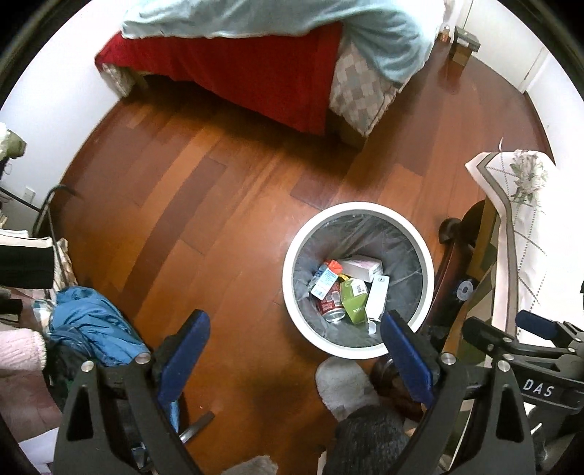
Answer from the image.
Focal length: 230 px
Input: How far back from the lens is pixel (312, 330)? Tell me briefly.
Output: It's 32.4 centimetres away.
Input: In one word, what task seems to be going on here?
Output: Tidying
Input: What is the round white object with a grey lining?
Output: It is a trash bin with a liner inside.
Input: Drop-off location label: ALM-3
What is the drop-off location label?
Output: ALM-3
Input: Which of the two, pixel (468, 167) or pixel (314, 177), is further from the camera? Tell me briefly.
Output: It would be pixel (314, 177).
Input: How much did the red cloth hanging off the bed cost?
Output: Can't tell from the photo.
Input: Could you estimate how far the wooden floor at (204, 204) is from the camera? Tell me briefly.
Output: That's 68.8 centimetres.
